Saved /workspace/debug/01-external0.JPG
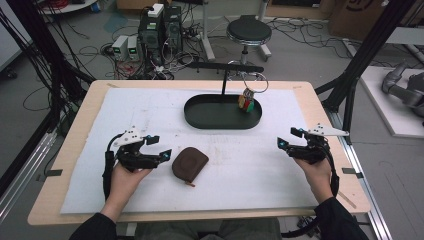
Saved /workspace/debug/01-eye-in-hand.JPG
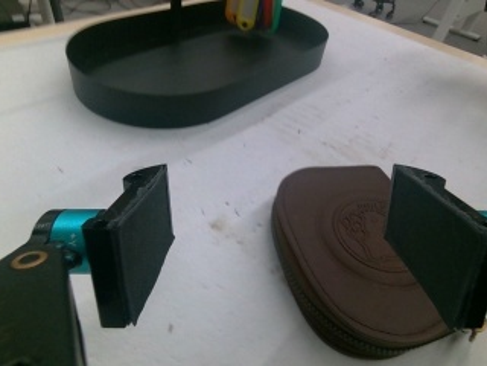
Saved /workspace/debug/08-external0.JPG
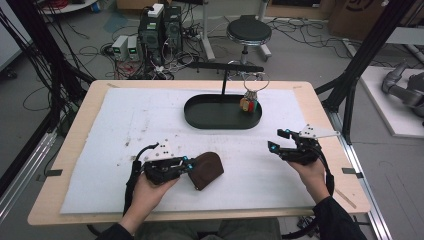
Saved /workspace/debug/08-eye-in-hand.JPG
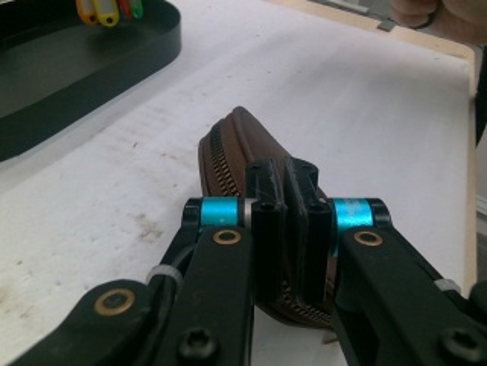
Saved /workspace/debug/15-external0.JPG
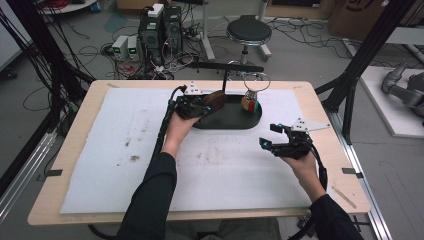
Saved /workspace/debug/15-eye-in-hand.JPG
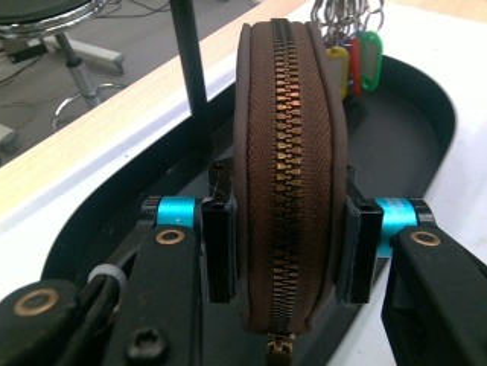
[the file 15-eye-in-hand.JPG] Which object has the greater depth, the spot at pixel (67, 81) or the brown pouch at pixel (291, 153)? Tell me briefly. The farther one is the spot at pixel (67, 81).
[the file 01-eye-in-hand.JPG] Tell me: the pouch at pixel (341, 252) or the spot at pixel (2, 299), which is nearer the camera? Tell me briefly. The spot at pixel (2, 299).
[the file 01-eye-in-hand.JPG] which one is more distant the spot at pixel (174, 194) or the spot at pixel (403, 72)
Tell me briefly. The spot at pixel (403, 72), by depth.
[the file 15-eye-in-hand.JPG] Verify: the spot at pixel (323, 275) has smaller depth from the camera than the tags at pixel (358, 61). Yep.
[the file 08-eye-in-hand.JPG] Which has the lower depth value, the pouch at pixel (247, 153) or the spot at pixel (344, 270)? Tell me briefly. The spot at pixel (344, 270), by the look of it.
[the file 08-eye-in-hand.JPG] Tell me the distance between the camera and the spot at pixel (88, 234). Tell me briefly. Depth: 18.8 cm.
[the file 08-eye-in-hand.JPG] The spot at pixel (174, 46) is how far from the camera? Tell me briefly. I'd estimate 32.4 cm.
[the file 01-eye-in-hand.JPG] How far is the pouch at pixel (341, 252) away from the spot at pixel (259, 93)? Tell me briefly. Roughly 18.8 cm in a straight line.
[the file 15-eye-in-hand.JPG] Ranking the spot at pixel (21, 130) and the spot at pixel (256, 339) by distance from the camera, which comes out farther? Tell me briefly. The spot at pixel (21, 130), by depth.
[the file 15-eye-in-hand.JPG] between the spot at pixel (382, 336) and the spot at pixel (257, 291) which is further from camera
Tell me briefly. That would be the spot at pixel (382, 336).
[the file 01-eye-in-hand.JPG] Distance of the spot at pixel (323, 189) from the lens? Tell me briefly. I'd say 19.1 cm.
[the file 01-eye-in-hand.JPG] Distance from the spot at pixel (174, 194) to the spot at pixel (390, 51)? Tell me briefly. Straight line: 39.0 cm.
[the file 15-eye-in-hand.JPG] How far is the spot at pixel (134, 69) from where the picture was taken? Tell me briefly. That's 153.8 cm.
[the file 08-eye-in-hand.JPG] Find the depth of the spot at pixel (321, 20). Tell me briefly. Estimated at 45.0 cm.
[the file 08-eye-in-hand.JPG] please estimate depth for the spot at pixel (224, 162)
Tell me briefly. Estimated at 15.5 cm.
